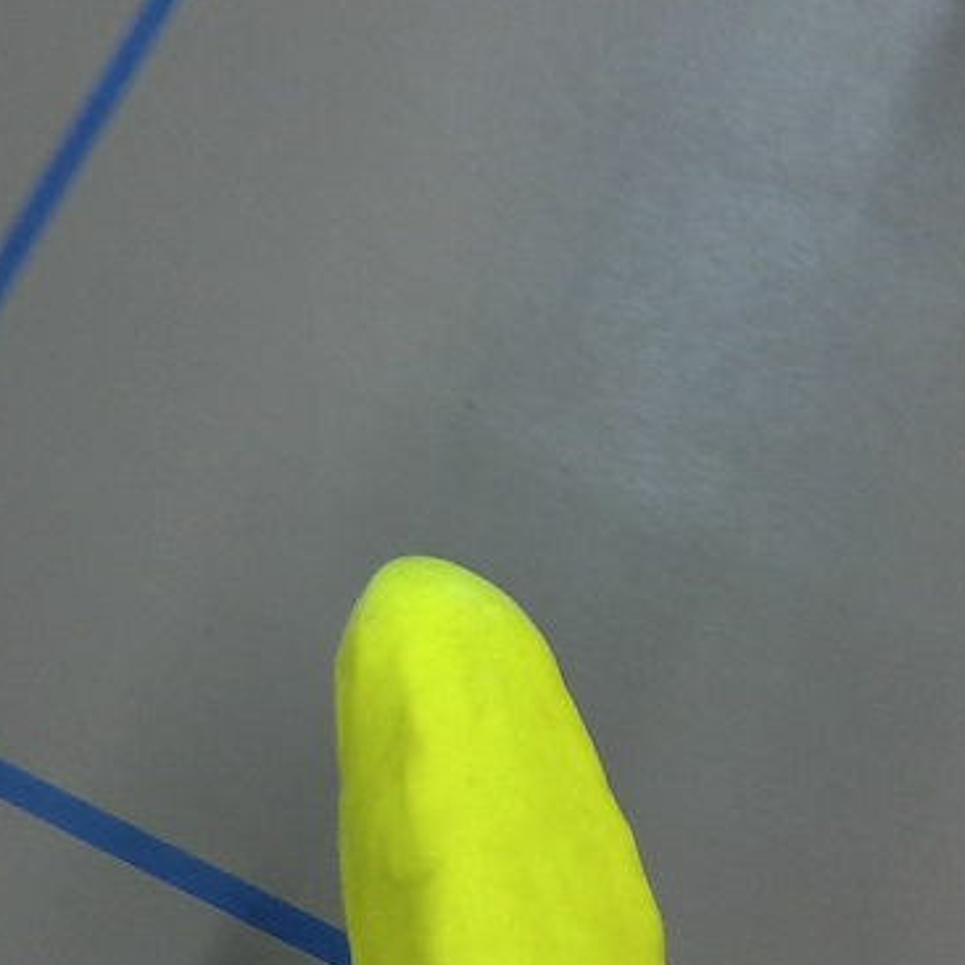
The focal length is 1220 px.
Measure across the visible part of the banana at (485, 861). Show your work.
Real span: about 4.1 cm
Opposite edges: (344, 883), (634, 840)
Span in the image = sqrt((634 - 344)^2 + (883 - 840)^2) = 293 px
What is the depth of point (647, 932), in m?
0.16
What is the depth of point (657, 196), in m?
0.41
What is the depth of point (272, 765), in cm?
37.1
